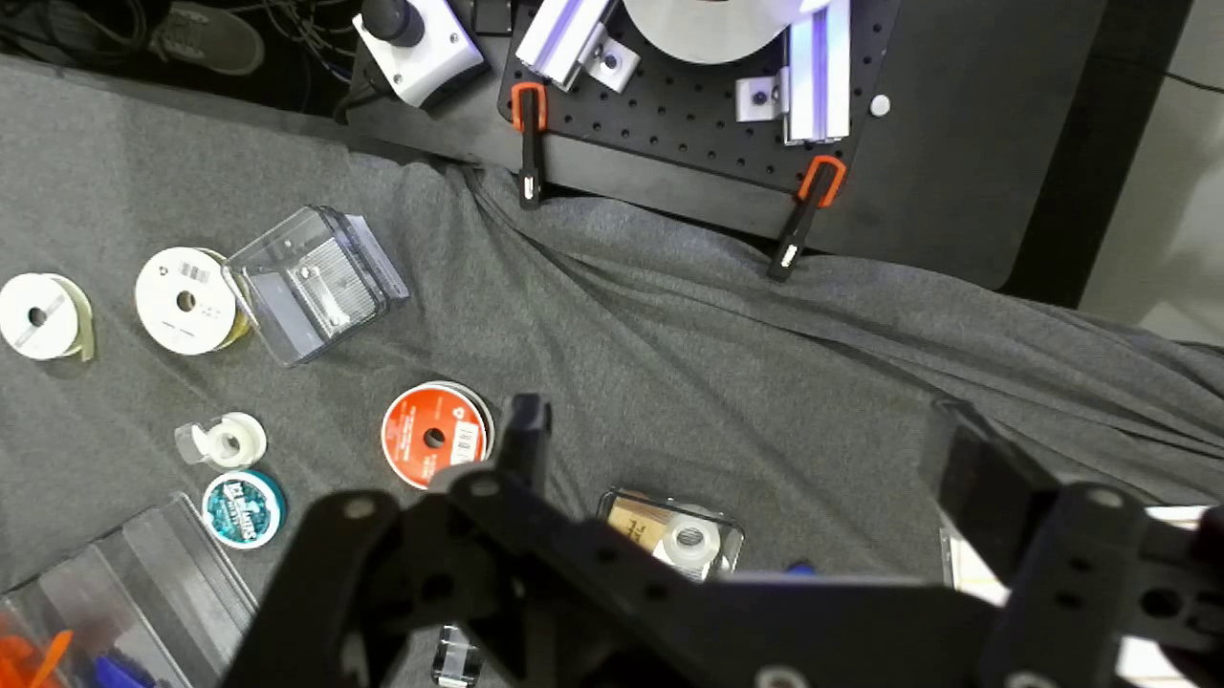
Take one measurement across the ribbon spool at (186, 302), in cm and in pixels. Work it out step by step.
Real size ~ 10.1 cm
Edges: (166, 250), (207, 352)
Size in pixels = sqrt((207 - 166)**2 + (352 - 250)**2) = 110 px
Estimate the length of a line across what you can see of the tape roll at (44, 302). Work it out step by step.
Real size ~ 8.4 cm
Edges: (47, 273), (47, 359)
Size in pixels = 359 - 273 = 86 px
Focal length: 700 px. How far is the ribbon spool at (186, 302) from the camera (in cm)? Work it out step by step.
Distance from the camera = focal length * real size / size in pixels = 700 * 10.1 / 110 = 64.3 cm
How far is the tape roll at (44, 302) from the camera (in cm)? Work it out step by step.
Distance from the camera = focal length * real size / size in pixels = 700 * 8.4 / 86 = 68.4 cm
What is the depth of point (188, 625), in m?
0.732
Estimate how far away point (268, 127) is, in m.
0.647
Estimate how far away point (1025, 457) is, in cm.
13.0
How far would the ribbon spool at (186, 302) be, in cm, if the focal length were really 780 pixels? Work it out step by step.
Distance from the camera = focal length * real size / size in pixels = 780 * 10.1 / 110 = 71.6 cm
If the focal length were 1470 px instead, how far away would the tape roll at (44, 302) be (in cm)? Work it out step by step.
Distance from the camera = focal length * real size / size in pixels = 1470 * 8.4 / 86 = 143.6 cm
